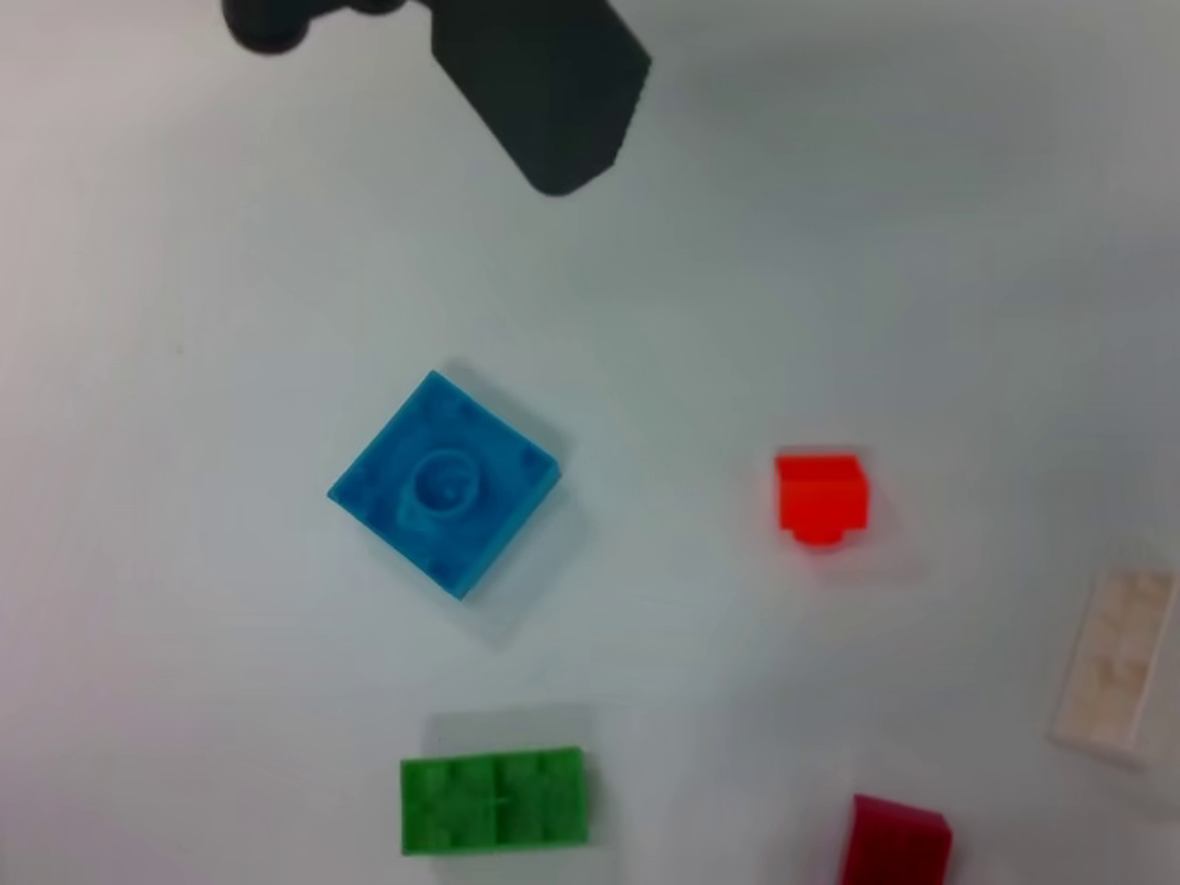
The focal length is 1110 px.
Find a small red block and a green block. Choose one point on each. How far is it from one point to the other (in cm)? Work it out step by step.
Small red block: at (825, 495), depth ≈ 20.0 cm
Green block: at (495, 802), depth ≈ 19.1 cm
Offset across the image ≈ 7.8 cm
Depth offset = 20.0 - 19.1 = 0.9 cm
Straight-line distance = sqrt(offset across the image^2 + depth offset^2) = sqrt(7.8^2 + 0.9^2) = 7.9 cm
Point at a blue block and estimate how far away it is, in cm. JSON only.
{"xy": [445, 483], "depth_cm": 21.0}
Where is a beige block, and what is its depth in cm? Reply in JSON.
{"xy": [1110, 660], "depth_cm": 19.1}
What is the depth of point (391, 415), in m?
0.23
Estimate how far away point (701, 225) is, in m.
0.23
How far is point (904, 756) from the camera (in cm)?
19.7
